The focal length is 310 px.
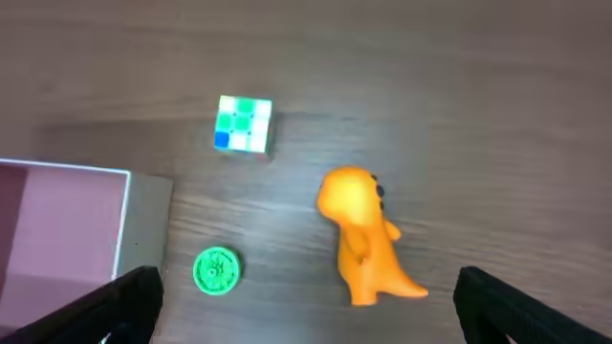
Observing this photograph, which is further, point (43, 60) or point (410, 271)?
point (43, 60)

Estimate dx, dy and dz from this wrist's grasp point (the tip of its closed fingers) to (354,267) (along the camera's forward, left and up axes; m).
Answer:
(0.204, -0.049, -0.058)

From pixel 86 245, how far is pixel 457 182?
0.451 m

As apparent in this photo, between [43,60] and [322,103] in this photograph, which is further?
[43,60]

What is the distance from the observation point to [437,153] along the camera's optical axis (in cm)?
36.9

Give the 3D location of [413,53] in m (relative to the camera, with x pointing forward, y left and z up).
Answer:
(0.387, -0.138, 0.146)

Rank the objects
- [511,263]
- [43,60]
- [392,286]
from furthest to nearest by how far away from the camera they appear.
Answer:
[43,60] → [511,263] → [392,286]

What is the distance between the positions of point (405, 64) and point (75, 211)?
1.474ft

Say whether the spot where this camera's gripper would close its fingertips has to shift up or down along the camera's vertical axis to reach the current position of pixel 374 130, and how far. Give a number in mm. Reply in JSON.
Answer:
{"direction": "up", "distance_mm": 84}

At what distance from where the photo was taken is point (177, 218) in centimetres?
37.4

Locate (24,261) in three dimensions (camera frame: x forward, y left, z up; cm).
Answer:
(37.4, 34.0, -11.1)

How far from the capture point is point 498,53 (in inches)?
15.04

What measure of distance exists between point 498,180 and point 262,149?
0.276 meters

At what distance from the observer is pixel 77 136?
1.293ft

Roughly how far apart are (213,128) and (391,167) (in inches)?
8.77

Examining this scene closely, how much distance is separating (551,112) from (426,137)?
0.503 ft

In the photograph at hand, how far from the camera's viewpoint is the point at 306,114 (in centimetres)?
38.3

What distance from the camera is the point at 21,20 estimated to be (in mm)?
421

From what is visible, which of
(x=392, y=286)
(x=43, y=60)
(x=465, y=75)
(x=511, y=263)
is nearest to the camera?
(x=392, y=286)

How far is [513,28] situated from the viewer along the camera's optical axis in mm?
385

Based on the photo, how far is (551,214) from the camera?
35.3 cm

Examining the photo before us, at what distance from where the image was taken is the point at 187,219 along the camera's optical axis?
1.223 ft

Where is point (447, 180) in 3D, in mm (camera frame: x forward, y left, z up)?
(364, -169, -11)

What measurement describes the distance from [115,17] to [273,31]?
21.7 centimetres

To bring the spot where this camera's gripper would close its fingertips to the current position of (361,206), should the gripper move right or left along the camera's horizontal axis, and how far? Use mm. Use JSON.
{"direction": "right", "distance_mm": 58}

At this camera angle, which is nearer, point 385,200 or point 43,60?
point 385,200

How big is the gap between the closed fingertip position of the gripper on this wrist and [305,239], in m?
0.272
